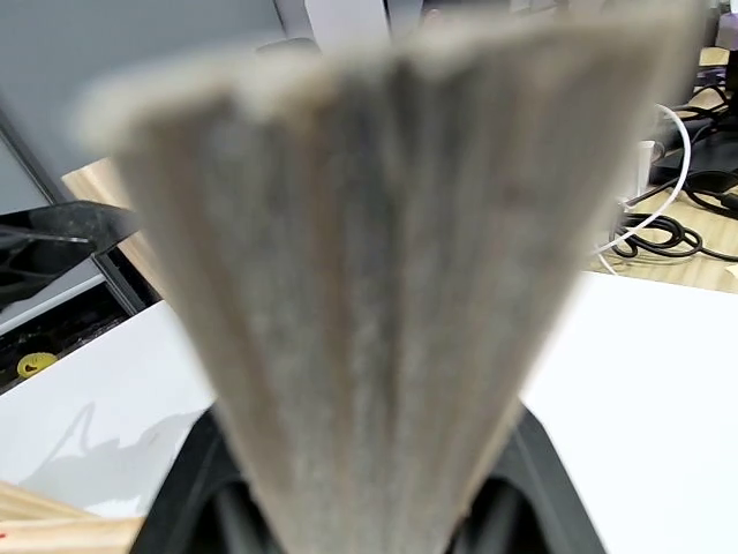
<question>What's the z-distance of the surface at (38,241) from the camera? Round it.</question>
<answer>16 cm.</answer>
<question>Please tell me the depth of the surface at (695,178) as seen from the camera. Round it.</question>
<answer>45 cm.</answer>
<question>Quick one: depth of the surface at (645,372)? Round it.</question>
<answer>26 cm.</answer>
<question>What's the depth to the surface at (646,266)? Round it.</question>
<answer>36 cm.</answer>
